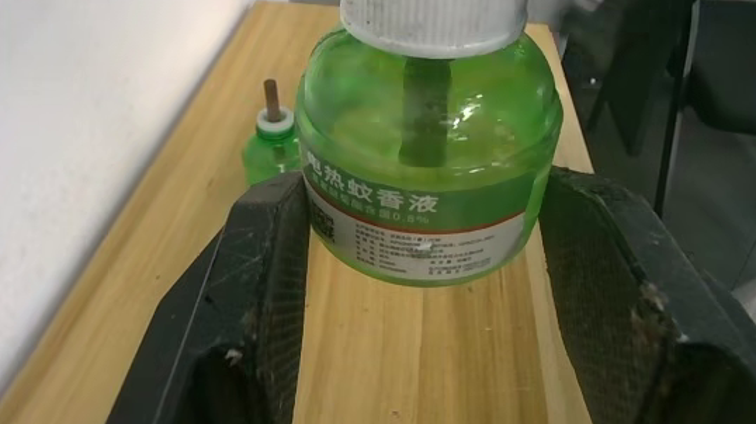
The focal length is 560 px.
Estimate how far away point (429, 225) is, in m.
0.08
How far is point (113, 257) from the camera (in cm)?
29.8
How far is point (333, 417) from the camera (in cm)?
24.7
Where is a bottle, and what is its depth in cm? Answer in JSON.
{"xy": [430, 113], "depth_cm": 7.4}
